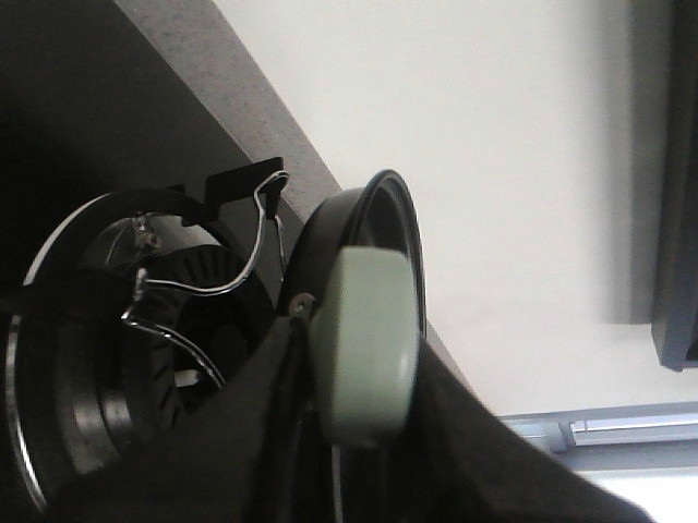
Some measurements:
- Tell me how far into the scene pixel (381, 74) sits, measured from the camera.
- Somewhere near 0.434m.
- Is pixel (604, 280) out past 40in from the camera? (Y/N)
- N
